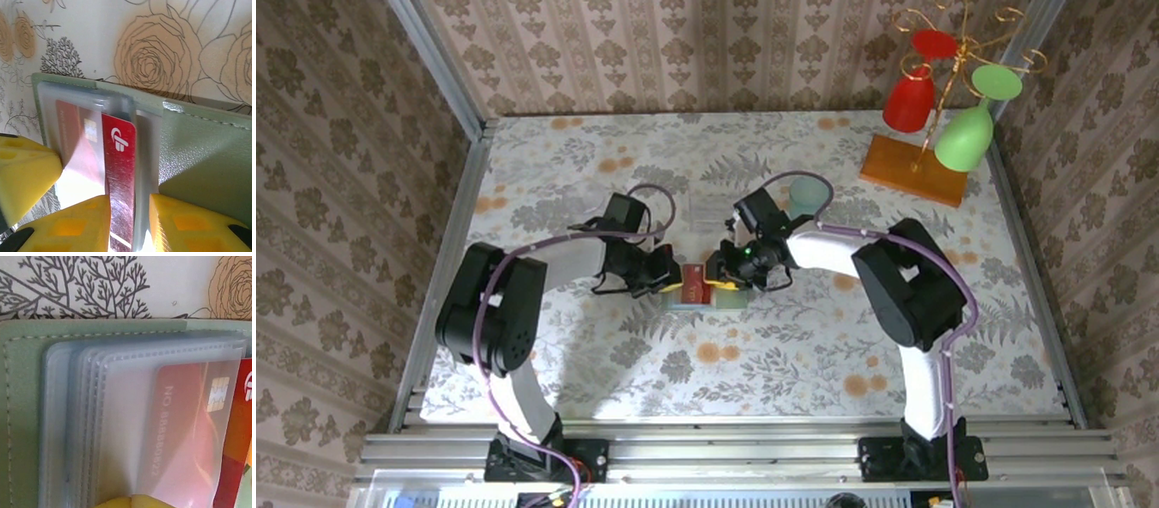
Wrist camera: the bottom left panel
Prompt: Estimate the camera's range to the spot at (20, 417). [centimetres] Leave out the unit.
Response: 8.0

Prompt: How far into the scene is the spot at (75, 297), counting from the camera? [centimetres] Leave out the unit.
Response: 8.0

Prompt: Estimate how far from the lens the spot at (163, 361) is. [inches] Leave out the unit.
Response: 3.3

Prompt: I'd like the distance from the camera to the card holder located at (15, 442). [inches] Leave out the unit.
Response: 3.2

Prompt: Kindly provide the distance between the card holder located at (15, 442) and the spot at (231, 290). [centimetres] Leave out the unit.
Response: 8.3

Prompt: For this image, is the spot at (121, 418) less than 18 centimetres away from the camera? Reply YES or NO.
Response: YES

